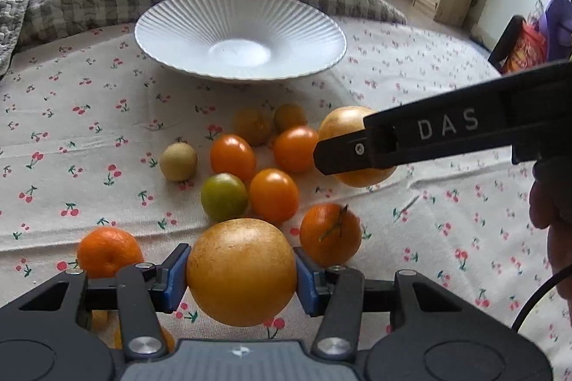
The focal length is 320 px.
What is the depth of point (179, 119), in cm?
26.3
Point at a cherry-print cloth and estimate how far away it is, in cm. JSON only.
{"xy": [34, 124], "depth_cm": 25.0}
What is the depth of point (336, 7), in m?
0.42
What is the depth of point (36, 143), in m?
0.24
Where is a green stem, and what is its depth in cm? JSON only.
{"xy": [339, 218], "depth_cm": 17.7}
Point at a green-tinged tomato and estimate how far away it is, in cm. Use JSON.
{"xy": [224, 195], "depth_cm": 19.4}
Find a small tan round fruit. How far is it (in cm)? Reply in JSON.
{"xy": [178, 161], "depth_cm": 21.3}
